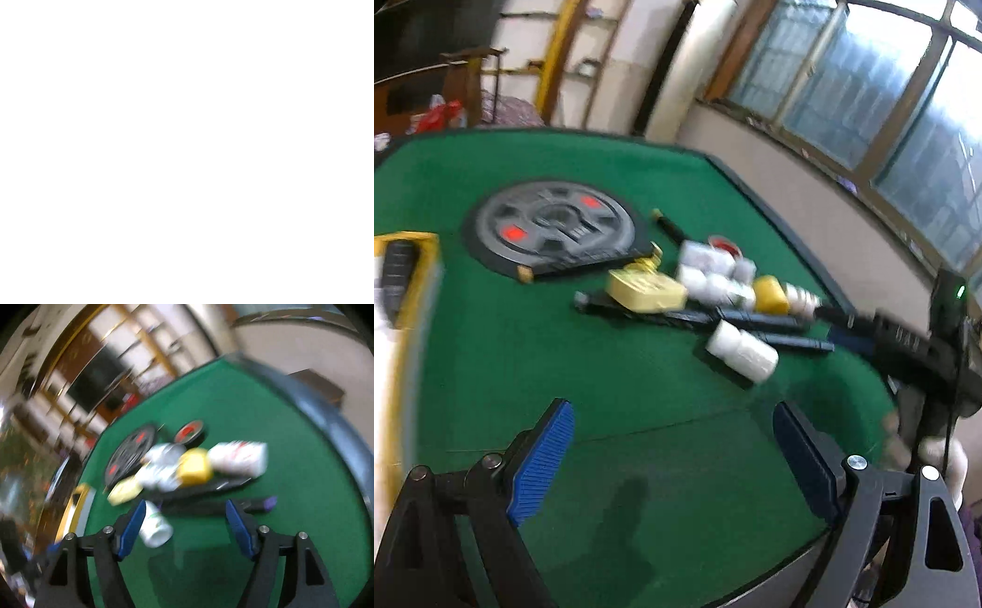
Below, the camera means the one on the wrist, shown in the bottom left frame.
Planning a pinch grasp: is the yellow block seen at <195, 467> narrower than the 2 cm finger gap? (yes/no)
no

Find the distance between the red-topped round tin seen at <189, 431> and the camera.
Its depth is about 26.8 cm.

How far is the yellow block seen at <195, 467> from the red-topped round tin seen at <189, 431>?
The distance is about 10.7 cm.

